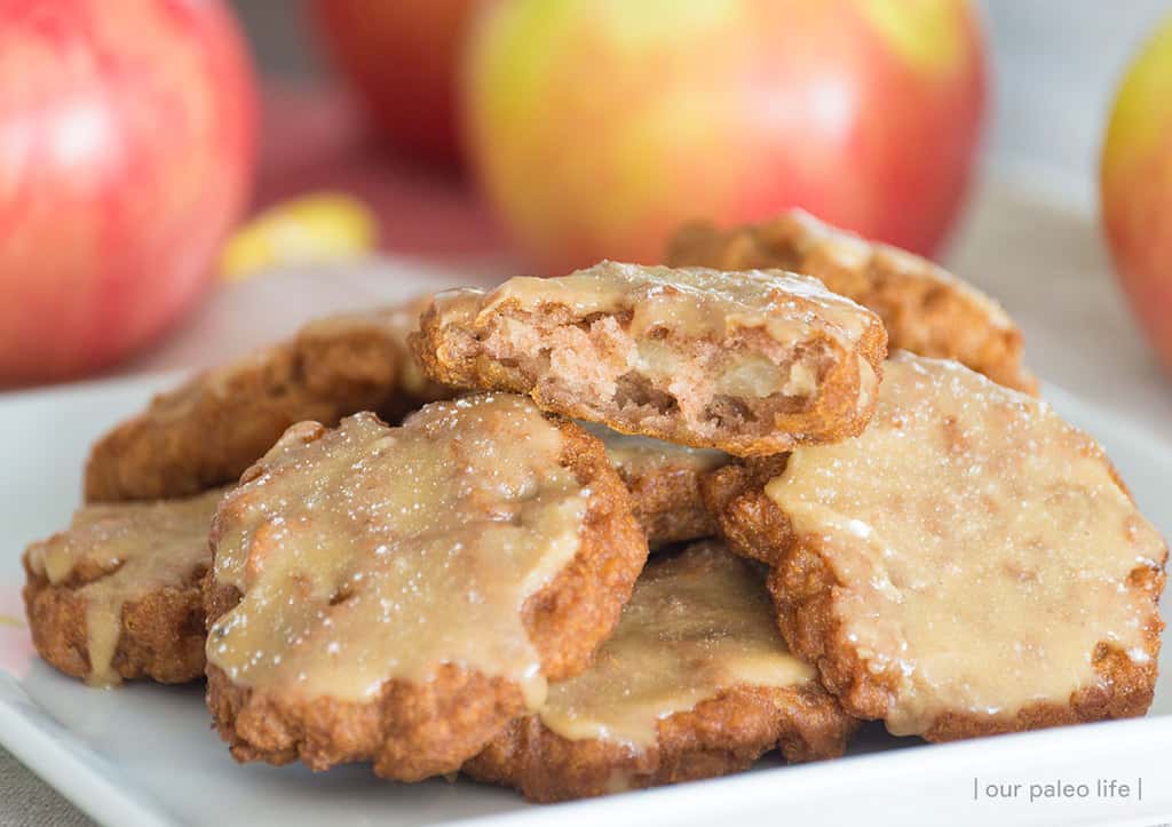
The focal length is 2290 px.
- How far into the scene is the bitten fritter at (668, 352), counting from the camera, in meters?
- 0.311 meters
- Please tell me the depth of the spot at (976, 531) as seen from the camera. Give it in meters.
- 0.323 meters
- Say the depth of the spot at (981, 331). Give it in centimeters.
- 36.4 centimeters
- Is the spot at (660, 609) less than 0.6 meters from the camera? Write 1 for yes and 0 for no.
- 1
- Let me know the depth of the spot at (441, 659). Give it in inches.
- 11.4 inches
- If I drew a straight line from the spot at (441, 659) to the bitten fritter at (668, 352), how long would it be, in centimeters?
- 5.4 centimeters
